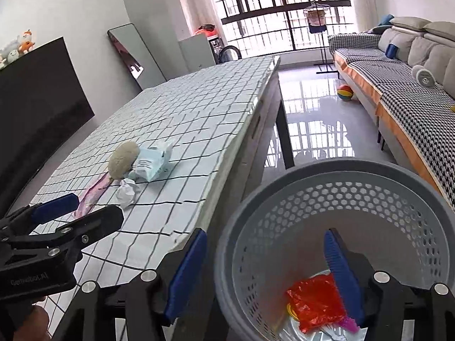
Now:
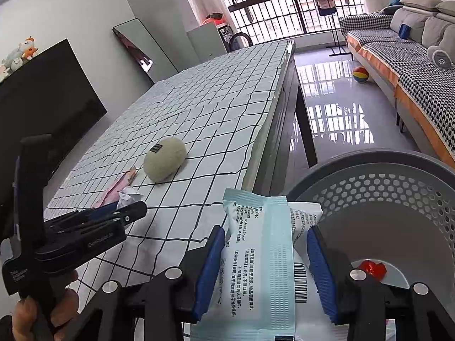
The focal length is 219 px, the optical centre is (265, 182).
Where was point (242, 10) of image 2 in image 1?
[234, 23]
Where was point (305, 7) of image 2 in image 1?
[296, 24]
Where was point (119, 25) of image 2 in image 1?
[114, 28]
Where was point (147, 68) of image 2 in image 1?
[137, 74]
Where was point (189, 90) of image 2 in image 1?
[174, 99]
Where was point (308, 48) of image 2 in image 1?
[296, 64]
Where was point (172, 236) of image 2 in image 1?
[145, 230]
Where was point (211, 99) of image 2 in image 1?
[193, 108]
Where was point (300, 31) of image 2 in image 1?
[290, 48]
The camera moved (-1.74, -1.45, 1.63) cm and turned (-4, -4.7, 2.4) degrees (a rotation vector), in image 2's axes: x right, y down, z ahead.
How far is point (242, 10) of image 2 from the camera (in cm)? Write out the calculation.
Match in image 1: (234, 23)
Lens distortion: too large to triangulate
Depth ≈ 291.7 cm
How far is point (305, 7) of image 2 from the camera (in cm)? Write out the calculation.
Match in image 1: (296, 24)
Lens distortion: too large to triangulate
Depth ≈ 278.6 cm
